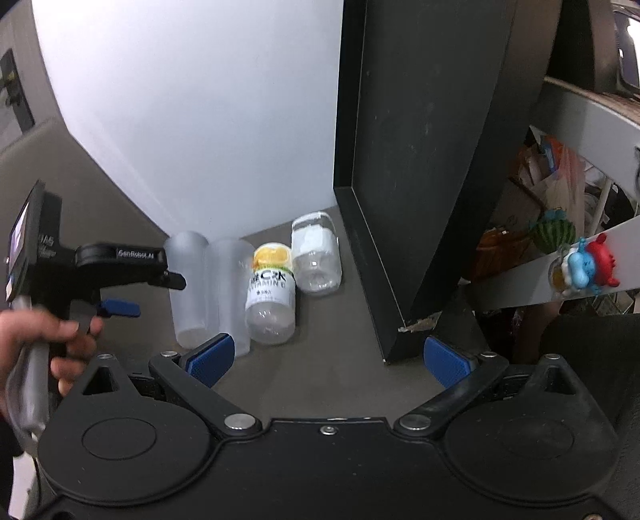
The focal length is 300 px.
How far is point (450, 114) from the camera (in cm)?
18.8
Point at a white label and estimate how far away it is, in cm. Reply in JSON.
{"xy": [316, 239], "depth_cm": 37.6}
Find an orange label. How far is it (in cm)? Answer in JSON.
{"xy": [270, 292], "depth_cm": 33.9}
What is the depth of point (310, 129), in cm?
44.5
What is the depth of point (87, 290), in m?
0.185
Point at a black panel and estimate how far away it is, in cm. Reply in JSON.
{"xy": [400, 179], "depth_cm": 30.3}
